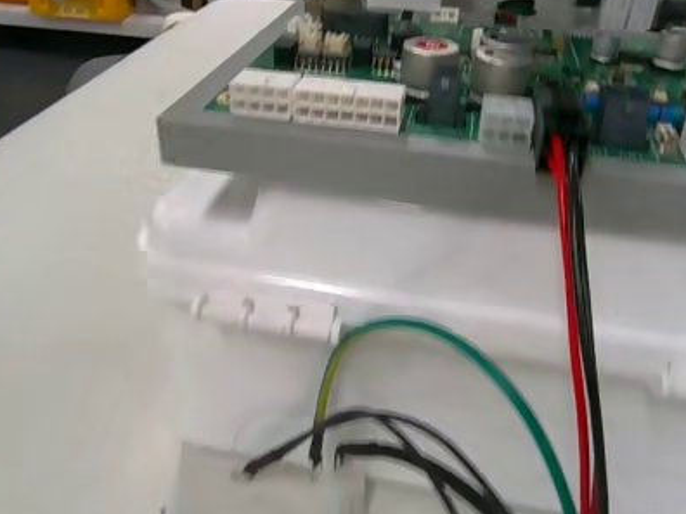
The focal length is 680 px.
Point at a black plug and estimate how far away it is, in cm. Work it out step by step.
Position in the image: (551, 109)
Opposite edges: (534, 127), (590, 129)
Size in pixels = √((590 − 534)² + (129 − 127)²) = 56 px
Physical size ≈ 1.4 cm
Depth = focal length × physical size / size in pixels = 680 × 1.4 / 56 = 17.0 cm
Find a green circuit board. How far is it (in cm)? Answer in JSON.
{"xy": [569, 61], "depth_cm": 26.7}
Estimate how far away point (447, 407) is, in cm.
24.0
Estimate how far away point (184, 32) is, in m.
0.788
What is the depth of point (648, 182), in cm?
17.7
